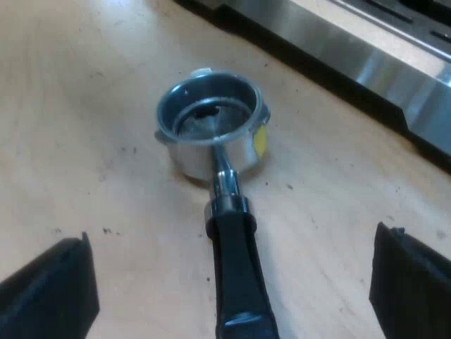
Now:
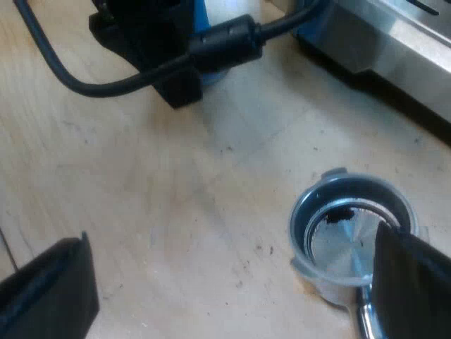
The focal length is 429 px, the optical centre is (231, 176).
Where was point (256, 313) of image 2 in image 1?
[118, 199]
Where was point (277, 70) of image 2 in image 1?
[148, 13]
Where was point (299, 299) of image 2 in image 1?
[158, 186]
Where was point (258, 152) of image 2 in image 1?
[127, 77]
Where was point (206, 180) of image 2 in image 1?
[75, 100]
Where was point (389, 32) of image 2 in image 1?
out of view
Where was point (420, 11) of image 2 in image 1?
out of view
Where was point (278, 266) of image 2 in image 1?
[141, 162]
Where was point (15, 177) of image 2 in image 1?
out of view
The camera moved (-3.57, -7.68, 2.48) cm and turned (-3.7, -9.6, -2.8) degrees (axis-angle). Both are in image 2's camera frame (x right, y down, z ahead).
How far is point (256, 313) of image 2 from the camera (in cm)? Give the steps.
Match in image 1: (118, 199)
Lens distortion: small
With the camera's turn undone = (118, 199) rotated by (3.7, 9.6, 2.8) degrees = (192, 167)
Shift in y = 167 - 313 = -146 px
Pixels from centre = 167 - 176 = -9 px
Depth = (focal length * move down - pixels from centre * move ahead) / shift = (429 * (-7.68) - (-9) * 2.48) / (-146) = (-3294.72 - (-22.32)) / (-146) = -3272.4 / (-146) = 22.4 cm
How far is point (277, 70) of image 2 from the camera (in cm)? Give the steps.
Match in image 1: (148, 13)
Lens distortion: small
With the camera's turn undone = (148, 13) rotated by (3.7, 9.6, 2.8) degrees = (228, -19)
Shift in y = -19 - 70 = -89 px
Pixels from centre = -19 - 176 = -195 px
Depth = (focal length * move down - pixels from centre * move ahead) / shift = (429 * (-7.68) - (-195) * 2.48) / (-89) = (-3294.72 - (-483.6)) / (-89) = -2811.12 / (-89) = 31.6 cm
